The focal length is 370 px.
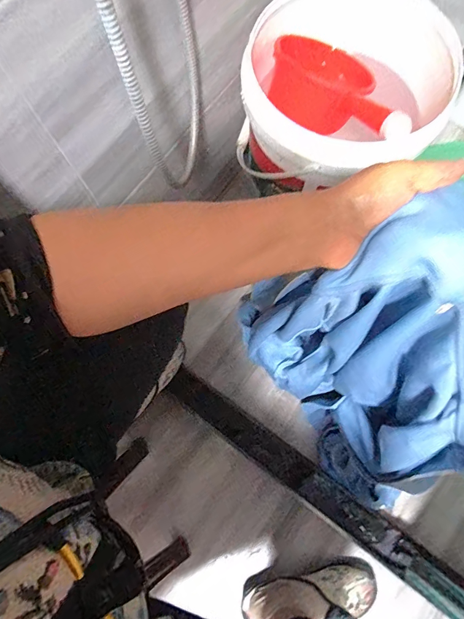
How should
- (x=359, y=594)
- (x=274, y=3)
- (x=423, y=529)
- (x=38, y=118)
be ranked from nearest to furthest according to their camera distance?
(x=38, y=118), (x=274, y=3), (x=359, y=594), (x=423, y=529)

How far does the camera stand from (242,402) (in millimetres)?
773

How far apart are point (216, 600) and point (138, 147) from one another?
0.76 metres

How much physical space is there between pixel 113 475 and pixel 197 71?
0.64 meters

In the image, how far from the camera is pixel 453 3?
22.05 inches

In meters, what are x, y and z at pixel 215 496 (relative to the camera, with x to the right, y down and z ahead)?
(-0.032, 0.359, 0.708)

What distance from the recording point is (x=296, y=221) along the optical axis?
259mm

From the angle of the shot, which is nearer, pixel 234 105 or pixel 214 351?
pixel 234 105

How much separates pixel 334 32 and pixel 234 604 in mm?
990

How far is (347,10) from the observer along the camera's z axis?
0.59 metres

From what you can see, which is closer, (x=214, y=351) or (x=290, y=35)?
(x=290, y=35)

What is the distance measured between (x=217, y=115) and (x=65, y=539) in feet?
2.19

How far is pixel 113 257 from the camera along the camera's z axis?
0.836ft

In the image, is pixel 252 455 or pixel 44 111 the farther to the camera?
pixel 252 455

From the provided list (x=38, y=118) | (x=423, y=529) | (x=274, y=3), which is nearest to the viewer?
(x=38, y=118)

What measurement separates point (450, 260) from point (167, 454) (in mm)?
633

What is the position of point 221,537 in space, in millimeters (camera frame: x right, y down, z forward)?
(-20, 425, 687)

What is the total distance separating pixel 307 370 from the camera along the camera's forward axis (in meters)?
0.55

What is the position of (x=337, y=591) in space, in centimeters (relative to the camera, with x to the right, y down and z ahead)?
(17.4, 46.3, 60.7)

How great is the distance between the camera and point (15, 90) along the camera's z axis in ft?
1.14

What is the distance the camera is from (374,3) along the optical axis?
590 mm

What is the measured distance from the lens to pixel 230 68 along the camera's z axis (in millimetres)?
610

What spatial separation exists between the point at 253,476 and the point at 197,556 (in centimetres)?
17.0
